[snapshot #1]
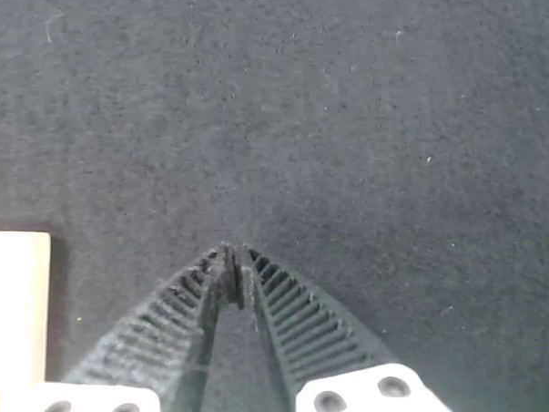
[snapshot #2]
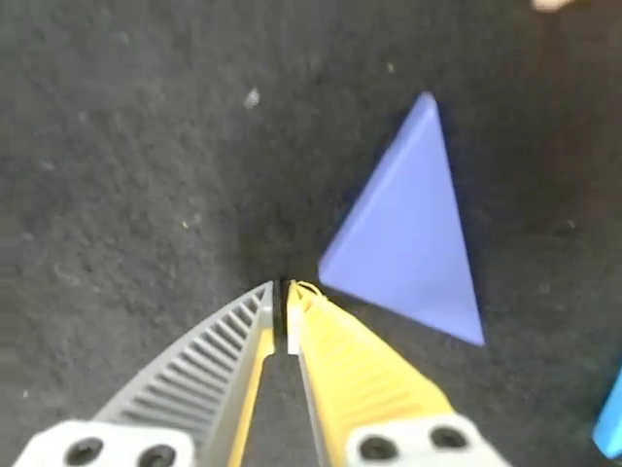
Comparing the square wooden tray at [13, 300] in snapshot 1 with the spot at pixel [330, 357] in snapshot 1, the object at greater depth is the square wooden tray at [13, 300] in snapshot 1.
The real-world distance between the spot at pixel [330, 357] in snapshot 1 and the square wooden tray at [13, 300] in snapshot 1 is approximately 11 cm.
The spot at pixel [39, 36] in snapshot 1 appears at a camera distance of 15 cm.
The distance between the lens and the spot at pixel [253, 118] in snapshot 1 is 15 cm.
